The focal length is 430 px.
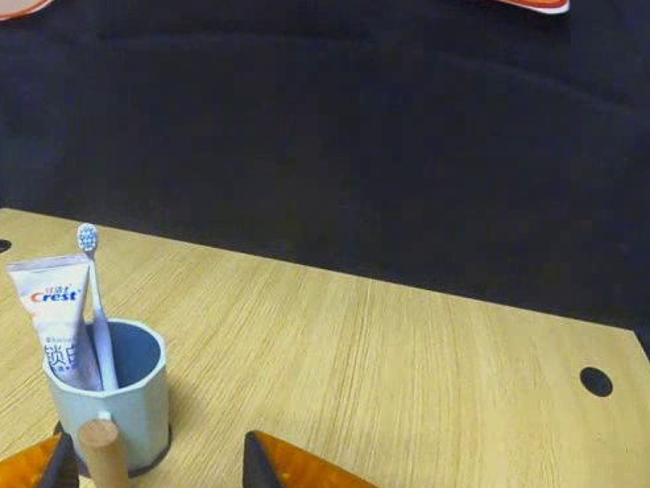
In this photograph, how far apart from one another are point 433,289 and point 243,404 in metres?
0.288

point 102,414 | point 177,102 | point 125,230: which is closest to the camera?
point 102,414

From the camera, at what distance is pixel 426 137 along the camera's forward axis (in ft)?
1.275

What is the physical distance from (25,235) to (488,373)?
2.010 ft

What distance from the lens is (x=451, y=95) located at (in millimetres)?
359

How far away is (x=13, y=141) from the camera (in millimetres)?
452

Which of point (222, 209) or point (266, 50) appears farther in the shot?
point (222, 209)

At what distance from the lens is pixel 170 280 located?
1.455ft

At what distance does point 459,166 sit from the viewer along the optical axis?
40.1cm

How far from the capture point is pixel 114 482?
7.04 inches

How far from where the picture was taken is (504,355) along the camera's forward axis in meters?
0.415

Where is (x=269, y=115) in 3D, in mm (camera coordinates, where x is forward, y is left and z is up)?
(400, 47, 142)

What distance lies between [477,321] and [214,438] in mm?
326

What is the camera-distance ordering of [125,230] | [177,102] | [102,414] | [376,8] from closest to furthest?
[102,414]
[376,8]
[177,102]
[125,230]

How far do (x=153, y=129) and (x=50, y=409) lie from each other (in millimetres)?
344

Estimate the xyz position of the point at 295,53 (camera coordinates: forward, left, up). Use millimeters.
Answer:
(356, 11, 195)

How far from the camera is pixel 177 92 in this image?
0.395 meters

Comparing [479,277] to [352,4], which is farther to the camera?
[479,277]

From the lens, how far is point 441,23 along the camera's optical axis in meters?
0.319

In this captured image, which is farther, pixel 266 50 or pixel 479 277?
pixel 479 277

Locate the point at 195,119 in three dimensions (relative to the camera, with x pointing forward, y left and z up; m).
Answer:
(0.413, 0.126, 0.150)

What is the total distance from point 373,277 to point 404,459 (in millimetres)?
263

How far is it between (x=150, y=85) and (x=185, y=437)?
1.254ft
